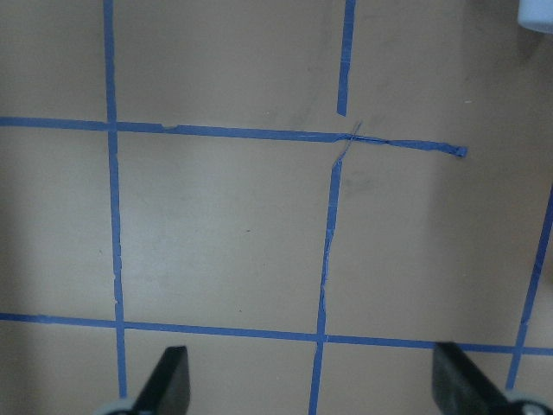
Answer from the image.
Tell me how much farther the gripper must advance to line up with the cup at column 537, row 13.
21.3 cm
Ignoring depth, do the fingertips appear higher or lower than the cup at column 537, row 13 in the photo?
lower
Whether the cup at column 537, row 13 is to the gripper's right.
yes
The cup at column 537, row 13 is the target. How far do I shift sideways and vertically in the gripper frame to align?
right 21.3 cm, up 20.8 cm
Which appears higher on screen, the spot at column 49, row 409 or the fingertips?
the fingertips
